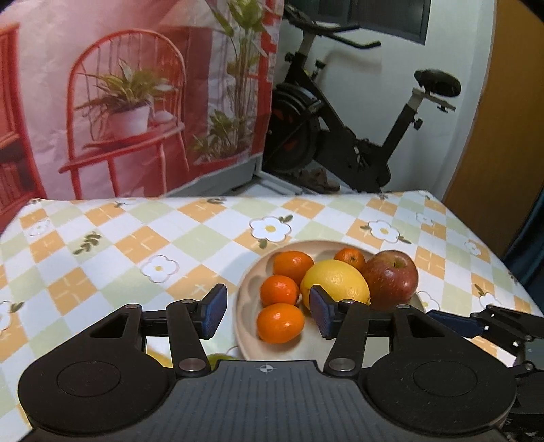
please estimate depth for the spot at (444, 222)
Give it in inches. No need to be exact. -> 16 in
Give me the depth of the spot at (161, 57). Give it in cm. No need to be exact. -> 59 cm
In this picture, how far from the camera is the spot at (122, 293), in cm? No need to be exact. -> 23 cm
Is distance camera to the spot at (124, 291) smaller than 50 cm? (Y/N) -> Y
